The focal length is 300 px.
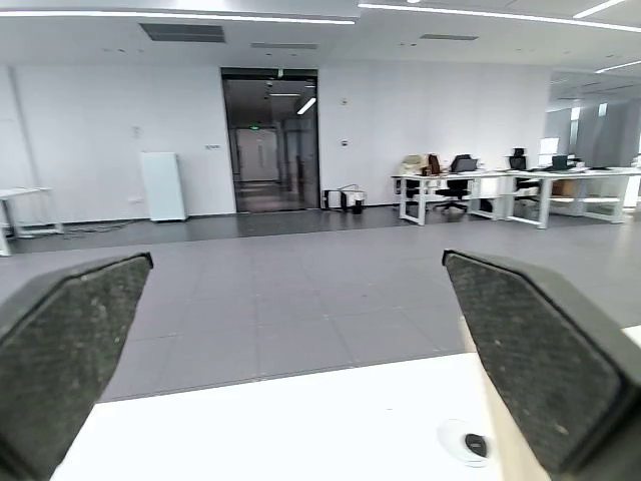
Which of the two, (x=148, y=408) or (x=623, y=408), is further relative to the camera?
(x=148, y=408)

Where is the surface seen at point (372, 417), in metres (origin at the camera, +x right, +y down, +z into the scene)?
(0.064, 0.203, 0.381)

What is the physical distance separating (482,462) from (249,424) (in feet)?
0.864

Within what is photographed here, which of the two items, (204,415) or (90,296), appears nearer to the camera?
(90,296)

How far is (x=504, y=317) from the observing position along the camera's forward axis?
0.228 feet

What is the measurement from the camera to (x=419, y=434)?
357mm

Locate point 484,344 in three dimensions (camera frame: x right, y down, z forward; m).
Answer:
(0.042, 0.023, 0.078)

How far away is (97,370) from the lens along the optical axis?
73 mm

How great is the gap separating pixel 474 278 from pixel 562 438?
0.124 feet

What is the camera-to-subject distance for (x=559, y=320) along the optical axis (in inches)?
2.16

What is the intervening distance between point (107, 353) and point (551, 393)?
0.099m

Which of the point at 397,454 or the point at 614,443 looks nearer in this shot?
the point at 614,443

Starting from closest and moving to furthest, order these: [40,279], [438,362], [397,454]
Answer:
[40,279] → [397,454] → [438,362]

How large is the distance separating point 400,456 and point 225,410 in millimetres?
220

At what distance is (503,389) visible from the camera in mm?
72

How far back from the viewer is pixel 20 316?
5.3cm

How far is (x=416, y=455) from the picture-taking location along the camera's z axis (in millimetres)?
330

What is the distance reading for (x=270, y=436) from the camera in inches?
14.04

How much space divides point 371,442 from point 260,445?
0.126 m

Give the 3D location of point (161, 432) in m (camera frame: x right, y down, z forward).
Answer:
(-0.190, 0.211, 0.363)

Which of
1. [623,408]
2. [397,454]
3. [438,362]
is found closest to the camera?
[623,408]

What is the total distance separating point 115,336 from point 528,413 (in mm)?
99

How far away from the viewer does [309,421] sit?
378mm
